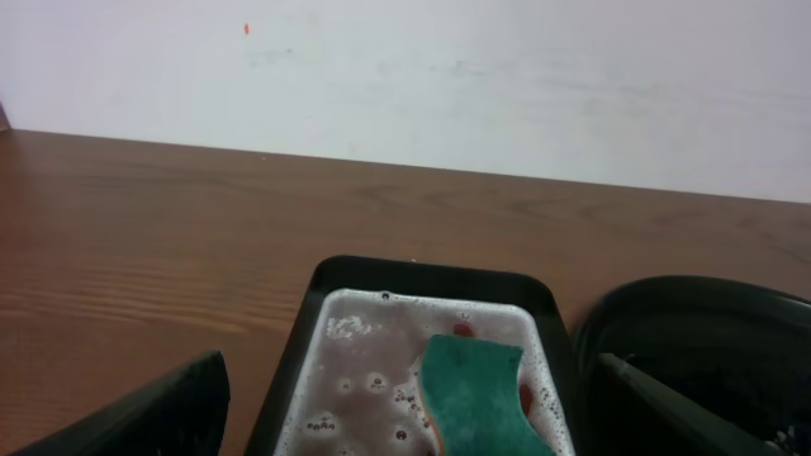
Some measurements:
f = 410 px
* **Image vertical correction to aim the jaws at the dark green scouring sponge:** Down.
* **the dark green scouring sponge lateral offset from jaws:** Right: 39 millimeters.
* **remaining gripper advance to the dark green scouring sponge:** 122 millimeters.
